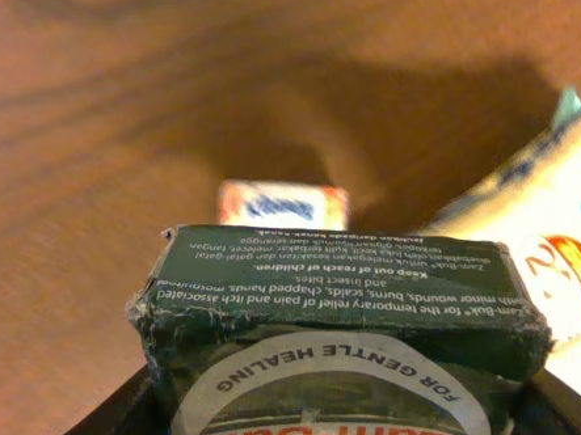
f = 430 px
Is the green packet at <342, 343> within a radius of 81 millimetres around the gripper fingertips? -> Yes.
